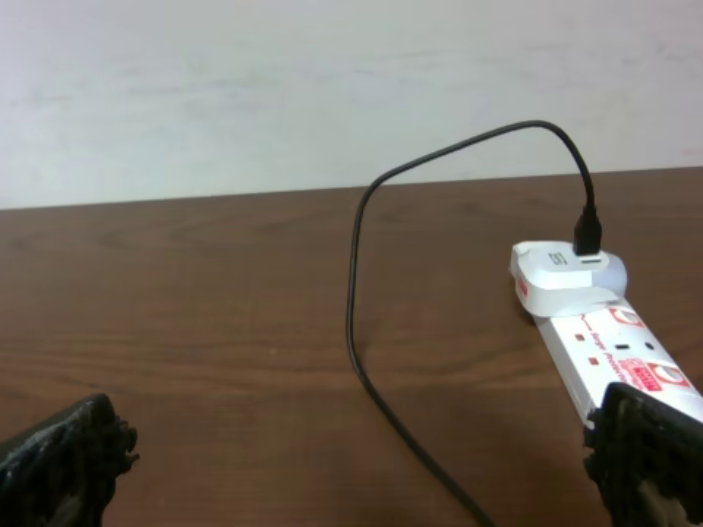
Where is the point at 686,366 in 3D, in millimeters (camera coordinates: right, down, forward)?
(221, 68, 314)

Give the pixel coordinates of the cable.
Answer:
(378, 400)

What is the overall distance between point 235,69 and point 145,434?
41.0cm

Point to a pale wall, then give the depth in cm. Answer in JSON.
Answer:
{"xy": [322, 88], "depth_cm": 54.9}

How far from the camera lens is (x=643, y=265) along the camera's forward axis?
0.413 m

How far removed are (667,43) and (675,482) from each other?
0.602m

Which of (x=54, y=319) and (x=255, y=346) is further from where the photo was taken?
(x=54, y=319)

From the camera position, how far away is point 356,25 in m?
0.514

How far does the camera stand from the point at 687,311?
0.360 meters

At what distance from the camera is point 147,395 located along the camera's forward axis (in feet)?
1.088

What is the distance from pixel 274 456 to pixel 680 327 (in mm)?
300

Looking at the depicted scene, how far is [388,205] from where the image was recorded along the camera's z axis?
0.555 meters

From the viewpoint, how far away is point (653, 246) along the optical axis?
1.429ft

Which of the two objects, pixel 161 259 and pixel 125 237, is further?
pixel 125 237

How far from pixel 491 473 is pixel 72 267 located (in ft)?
1.496

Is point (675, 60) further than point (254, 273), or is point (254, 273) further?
point (675, 60)

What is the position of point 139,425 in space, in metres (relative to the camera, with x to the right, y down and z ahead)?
(-0.139, 0.106, 0.309)

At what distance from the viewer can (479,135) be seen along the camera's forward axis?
1.864 ft

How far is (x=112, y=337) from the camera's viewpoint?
39.0 centimetres
